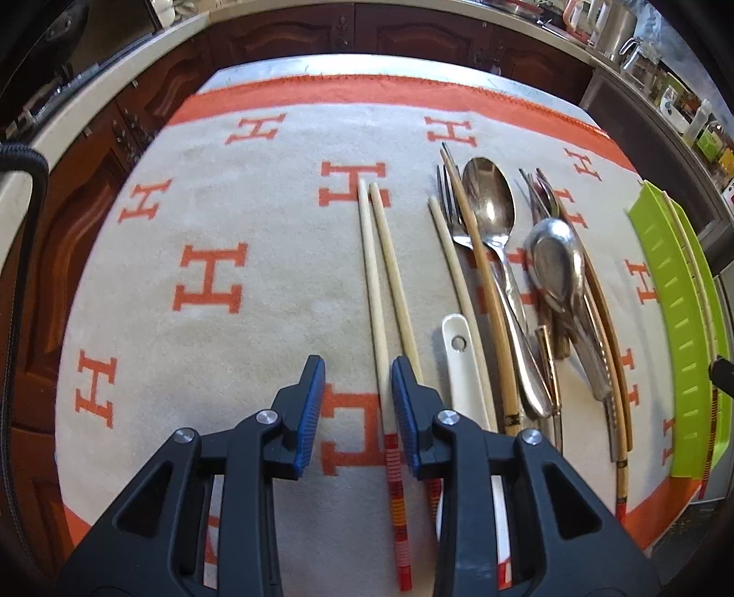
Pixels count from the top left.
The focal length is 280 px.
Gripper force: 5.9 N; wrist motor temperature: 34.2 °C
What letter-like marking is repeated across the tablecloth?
A letter H
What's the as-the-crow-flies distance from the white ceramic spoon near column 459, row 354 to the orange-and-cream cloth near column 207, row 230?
Around 166 mm, point to point.
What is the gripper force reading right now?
The gripper force is 5.9 N.
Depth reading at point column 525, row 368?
121 mm, roughly.
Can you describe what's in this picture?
A dark gripper reaches over a cloth-covered table in a kitchen, where chopsticks, spoons and other cutlery are laid out beside a tray.
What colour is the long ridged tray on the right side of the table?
Lime green
